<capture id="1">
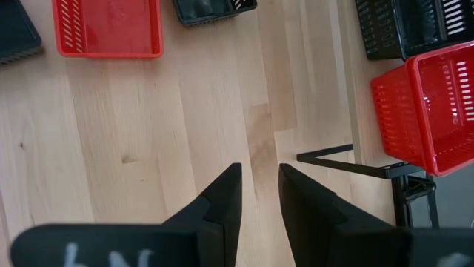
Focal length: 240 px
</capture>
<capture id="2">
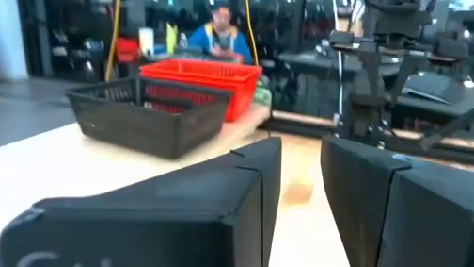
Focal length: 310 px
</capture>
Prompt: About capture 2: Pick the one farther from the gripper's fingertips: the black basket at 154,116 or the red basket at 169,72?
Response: red basket

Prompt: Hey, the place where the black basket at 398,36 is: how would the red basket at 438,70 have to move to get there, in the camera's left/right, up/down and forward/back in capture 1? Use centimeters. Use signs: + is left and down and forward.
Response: (9.7, -1.6, -6.7)

